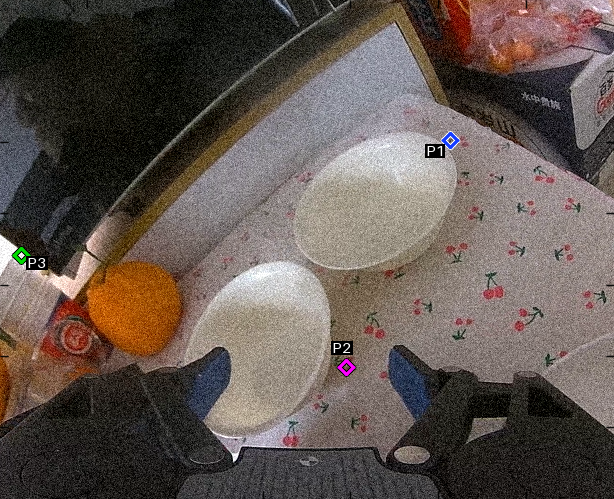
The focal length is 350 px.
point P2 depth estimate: 19.9 centimeters
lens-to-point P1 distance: 25.2 centimeters
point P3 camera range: 29.3 centimeters
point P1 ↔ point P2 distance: 18.8 centimeters
